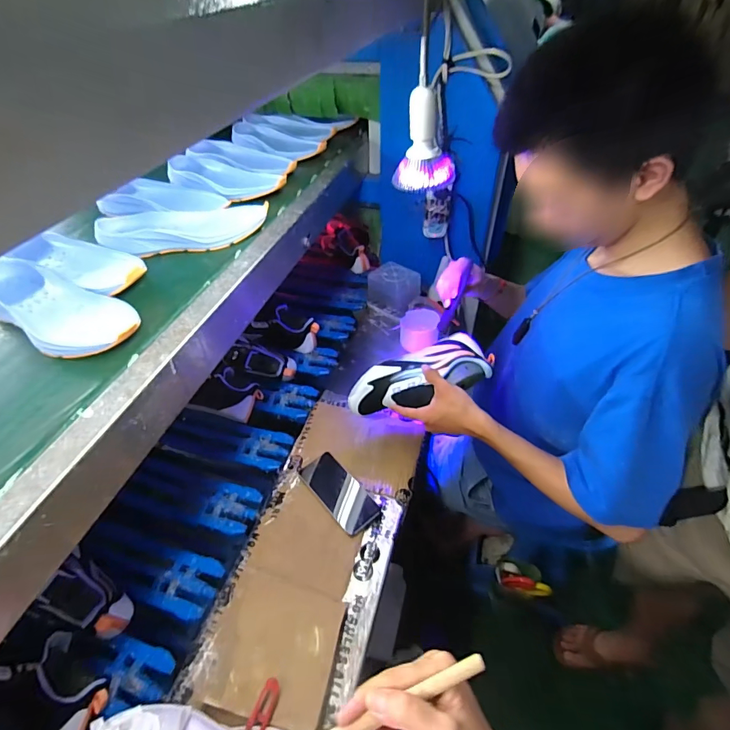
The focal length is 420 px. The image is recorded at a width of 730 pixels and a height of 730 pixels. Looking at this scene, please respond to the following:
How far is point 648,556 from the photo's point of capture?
0.831 m

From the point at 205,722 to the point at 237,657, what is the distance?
82 mm

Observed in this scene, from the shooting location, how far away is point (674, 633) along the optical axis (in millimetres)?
1062

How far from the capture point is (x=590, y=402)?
23.37 inches

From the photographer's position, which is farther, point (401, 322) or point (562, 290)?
point (401, 322)

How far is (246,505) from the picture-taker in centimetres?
79.6

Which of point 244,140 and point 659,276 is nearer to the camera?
point 659,276

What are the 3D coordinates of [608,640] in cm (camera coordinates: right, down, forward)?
(65.4, 74.1, 114.9)

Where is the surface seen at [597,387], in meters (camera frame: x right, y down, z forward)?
(0.318, 0.030, 0.582)

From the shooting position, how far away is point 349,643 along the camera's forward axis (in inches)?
23.81

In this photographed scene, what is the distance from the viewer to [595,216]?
0.550 meters

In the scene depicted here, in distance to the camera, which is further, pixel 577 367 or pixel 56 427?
pixel 577 367

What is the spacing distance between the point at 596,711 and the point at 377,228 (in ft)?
4.552

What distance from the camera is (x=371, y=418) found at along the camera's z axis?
89.0cm

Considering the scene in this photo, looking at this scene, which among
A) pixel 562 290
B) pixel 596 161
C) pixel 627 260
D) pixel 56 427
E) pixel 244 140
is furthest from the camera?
pixel 244 140

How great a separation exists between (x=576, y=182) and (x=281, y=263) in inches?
18.02

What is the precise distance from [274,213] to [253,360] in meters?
0.369

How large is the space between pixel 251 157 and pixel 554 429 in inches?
32.56

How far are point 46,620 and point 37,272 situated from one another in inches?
20.25

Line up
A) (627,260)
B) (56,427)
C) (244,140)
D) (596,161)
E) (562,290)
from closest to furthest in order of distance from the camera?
(56,427), (596,161), (627,260), (562,290), (244,140)

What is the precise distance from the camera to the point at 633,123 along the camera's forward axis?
18.44 inches

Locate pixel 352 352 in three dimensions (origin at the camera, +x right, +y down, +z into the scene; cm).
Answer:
(-3.3, -3.2, 105.1)

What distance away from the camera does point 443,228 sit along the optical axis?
3.451 feet
